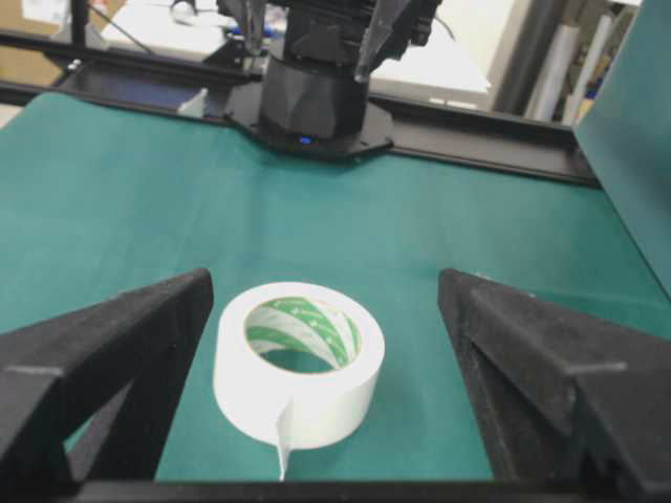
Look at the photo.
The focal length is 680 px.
**What distance is the tape roll located at 287,409 from the camera at?
(A) 45 cm (B) 65 cm**
A

**How wide should I open the fingers to get around the tape roll located at 287,409?
(A) 8 cm (B) 13 cm**
B

